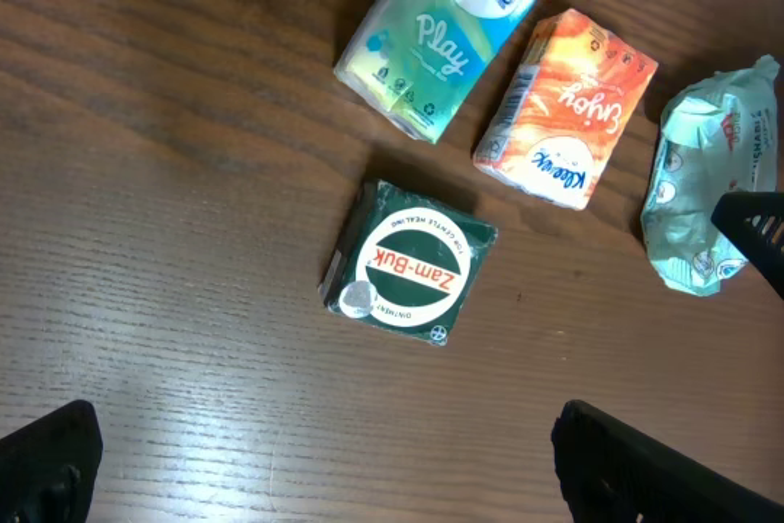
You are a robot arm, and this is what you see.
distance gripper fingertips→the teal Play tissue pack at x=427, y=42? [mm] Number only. 152
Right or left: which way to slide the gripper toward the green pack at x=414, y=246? right
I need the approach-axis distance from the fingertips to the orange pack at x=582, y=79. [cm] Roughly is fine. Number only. 15
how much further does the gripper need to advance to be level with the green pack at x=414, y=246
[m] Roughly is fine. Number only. 0.12
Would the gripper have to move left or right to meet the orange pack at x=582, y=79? right
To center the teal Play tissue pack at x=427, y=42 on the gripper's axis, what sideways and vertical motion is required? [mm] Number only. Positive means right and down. 41, -69
